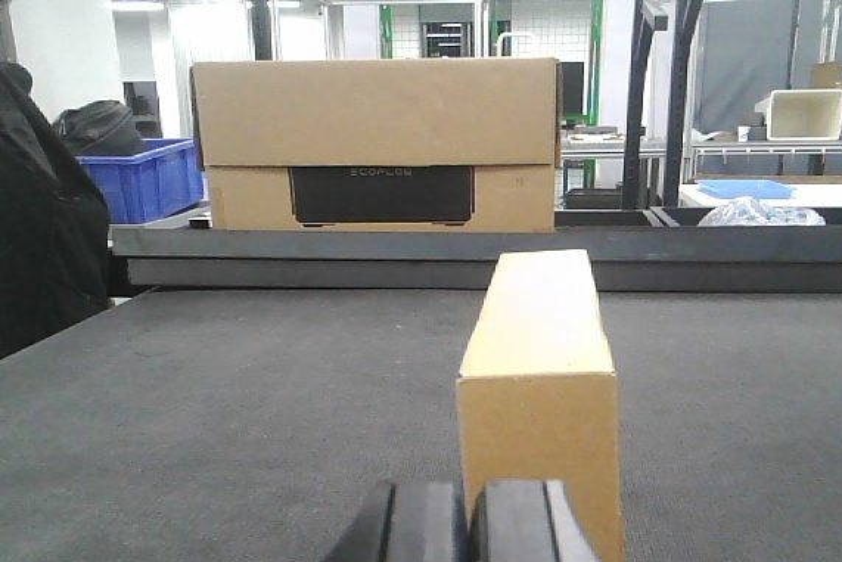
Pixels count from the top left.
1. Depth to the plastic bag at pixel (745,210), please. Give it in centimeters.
168.7
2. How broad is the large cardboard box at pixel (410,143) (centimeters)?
20.9
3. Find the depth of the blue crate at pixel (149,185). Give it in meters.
1.636
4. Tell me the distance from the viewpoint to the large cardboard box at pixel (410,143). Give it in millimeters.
932
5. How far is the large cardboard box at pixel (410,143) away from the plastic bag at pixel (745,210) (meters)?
1.049
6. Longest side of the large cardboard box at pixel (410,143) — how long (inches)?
18.0
